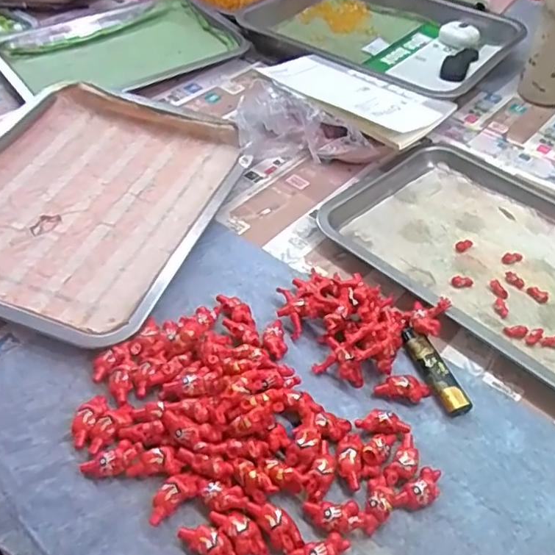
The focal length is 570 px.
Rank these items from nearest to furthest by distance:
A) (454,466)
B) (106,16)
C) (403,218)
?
(454,466), (403,218), (106,16)

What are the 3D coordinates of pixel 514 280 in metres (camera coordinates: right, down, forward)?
(0.215, 0.003, 0.506)

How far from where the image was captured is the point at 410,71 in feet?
2.52

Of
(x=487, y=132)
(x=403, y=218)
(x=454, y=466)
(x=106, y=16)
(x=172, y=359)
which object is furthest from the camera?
(x=106, y=16)

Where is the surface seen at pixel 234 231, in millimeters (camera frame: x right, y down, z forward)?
(-42, -45, 555)

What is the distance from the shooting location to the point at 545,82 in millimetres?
692

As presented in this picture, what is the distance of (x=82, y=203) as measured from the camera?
566mm

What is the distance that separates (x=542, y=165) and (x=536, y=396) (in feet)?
1.03

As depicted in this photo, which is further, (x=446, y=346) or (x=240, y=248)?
(x=240, y=248)

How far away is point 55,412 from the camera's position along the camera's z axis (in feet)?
1.37

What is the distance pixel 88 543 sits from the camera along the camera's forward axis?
14.02 inches

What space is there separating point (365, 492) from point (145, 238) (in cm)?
30.2

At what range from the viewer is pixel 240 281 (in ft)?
1.67

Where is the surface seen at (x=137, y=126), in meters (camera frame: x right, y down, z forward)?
(-0.158, -0.172, 0.646)

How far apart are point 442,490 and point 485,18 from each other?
691mm

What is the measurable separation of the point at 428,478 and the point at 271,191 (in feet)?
1.10

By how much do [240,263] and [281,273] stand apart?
0.04 metres

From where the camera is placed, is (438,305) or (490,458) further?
(438,305)

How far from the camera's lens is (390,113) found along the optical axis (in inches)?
24.07

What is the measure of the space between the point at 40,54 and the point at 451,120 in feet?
1.83

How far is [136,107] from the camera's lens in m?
0.65

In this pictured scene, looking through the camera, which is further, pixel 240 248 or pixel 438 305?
pixel 240 248

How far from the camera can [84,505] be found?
0.37 meters
